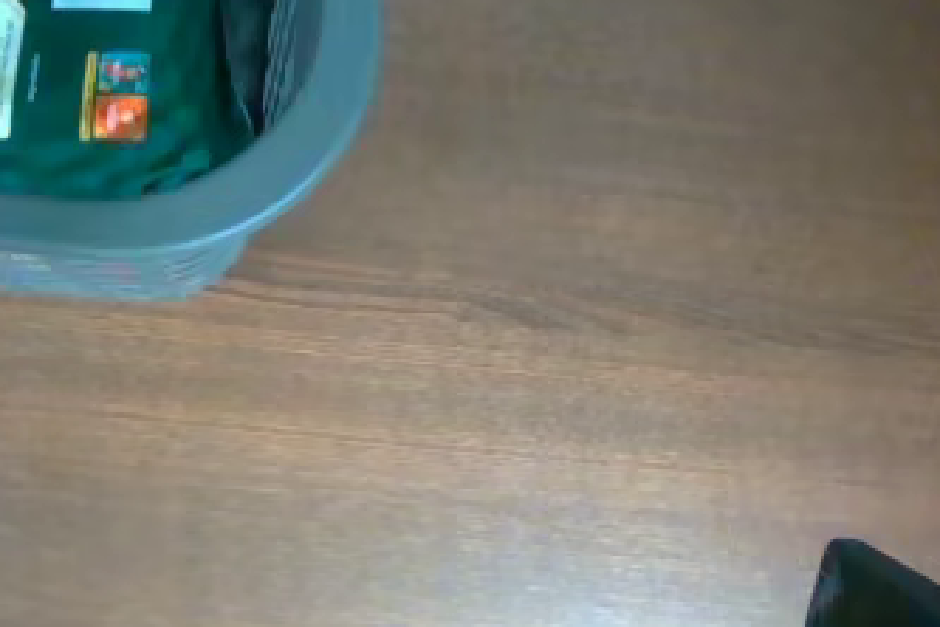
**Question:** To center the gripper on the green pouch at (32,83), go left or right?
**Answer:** Left

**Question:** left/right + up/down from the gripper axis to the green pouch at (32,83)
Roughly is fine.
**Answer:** Left by 15 centimeters; down by 3 centimeters

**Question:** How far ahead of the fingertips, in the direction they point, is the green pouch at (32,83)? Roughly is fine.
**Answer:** 33 centimeters

